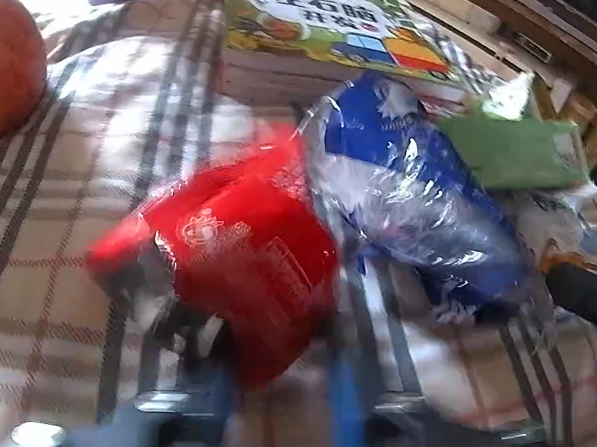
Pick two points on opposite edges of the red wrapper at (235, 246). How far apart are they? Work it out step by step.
True span ≈ 5.5 cm
Edges: (174, 185), (316, 327)
Apparent span = sqrt((316 - 174)^2 + (327 - 185)^2) = 201 px
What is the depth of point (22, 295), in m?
0.13
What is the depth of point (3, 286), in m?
0.13
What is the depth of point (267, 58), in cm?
22.0
